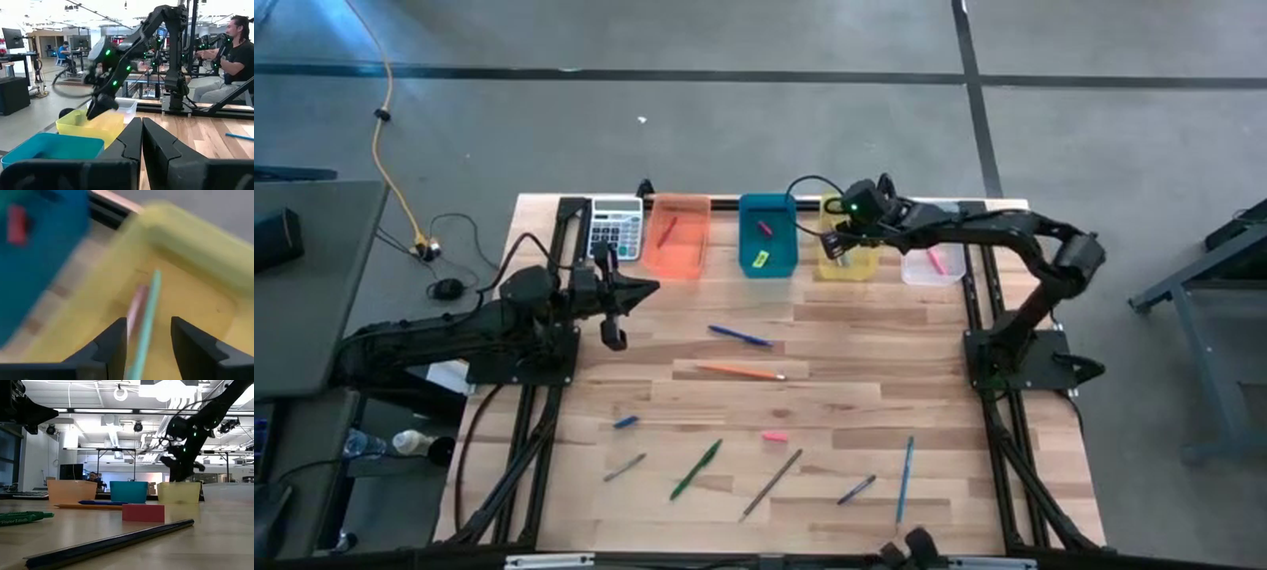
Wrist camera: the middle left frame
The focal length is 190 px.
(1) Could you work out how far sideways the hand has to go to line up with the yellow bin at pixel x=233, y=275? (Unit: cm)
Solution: 8.0 right
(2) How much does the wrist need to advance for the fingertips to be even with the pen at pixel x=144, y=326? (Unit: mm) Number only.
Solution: 54
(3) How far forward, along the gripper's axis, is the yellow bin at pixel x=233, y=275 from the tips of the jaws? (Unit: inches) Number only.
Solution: 2.6
